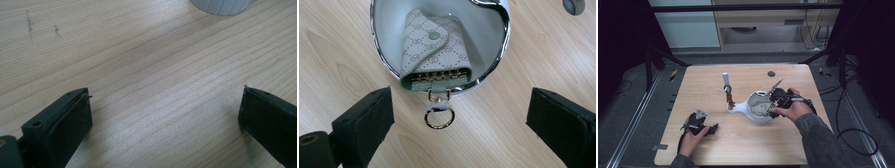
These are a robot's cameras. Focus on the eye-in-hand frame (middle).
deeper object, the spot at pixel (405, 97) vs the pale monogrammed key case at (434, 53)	the spot at pixel (405, 97)
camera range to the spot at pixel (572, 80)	266 millimetres
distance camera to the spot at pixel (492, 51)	144 millimetres
